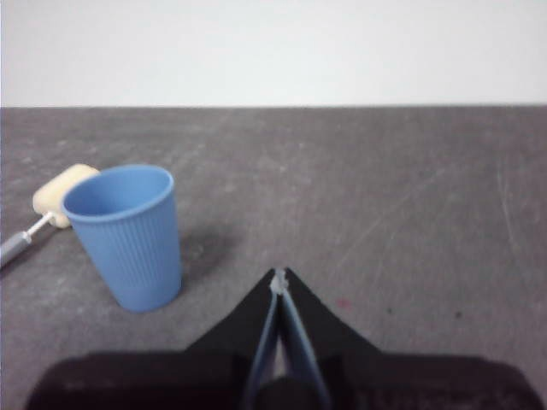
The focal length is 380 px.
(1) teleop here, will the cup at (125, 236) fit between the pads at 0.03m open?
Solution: no
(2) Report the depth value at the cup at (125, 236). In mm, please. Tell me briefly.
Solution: In this image, the depth of the cup at (125, 236) is roughly 275mm.
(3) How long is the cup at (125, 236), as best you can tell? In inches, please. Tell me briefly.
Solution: The object referred to as the cup at (125, 236) is roughly 4.8in long.
